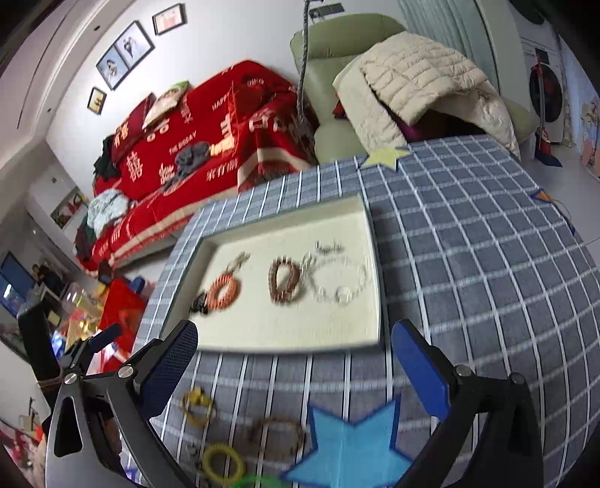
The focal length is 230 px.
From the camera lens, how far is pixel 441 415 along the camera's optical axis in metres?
0.051

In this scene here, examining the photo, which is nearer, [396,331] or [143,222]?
[396,331]

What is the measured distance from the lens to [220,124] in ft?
4.476

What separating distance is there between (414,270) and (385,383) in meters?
0.125

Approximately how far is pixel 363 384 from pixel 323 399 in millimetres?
40

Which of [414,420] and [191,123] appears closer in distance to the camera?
[414,420]

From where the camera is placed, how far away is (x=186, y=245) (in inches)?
19.05

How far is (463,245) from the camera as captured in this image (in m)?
0.217

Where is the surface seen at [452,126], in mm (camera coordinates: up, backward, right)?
(385, -482, 470)

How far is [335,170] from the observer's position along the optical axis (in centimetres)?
43.0

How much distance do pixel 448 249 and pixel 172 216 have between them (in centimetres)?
139.4

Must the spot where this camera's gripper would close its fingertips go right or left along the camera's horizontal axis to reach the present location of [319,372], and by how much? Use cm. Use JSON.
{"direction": "right", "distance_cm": 2.4}

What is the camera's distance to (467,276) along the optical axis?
19.5cm

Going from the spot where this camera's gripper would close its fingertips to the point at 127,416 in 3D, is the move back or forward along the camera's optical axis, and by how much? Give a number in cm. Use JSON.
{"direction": "back", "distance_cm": 8.9}

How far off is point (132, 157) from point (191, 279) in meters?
2.038

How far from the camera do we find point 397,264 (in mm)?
245

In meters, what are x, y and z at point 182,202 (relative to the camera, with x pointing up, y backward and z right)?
(0.312, -1.190, -0.634)

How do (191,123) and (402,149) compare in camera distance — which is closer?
(402,149)

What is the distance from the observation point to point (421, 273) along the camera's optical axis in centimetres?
22.4

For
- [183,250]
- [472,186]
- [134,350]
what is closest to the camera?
[472,186]

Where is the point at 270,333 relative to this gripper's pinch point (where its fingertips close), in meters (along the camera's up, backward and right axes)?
(-0.051, -0.125, -0.028)

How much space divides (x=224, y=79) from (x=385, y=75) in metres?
1.248

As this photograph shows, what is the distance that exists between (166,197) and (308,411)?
56.44 inches

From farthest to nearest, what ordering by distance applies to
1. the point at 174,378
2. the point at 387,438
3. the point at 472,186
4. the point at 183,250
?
1. the point at 183,250
2. the point at 472,186
3. the point at 387,438
4. the point at 174,378

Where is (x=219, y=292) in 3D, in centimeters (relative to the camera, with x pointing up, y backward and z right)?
(-5.3, -33.2, -11.1)

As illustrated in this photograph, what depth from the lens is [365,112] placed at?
1.894 feet

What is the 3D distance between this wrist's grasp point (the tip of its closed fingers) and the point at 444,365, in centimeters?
8.4
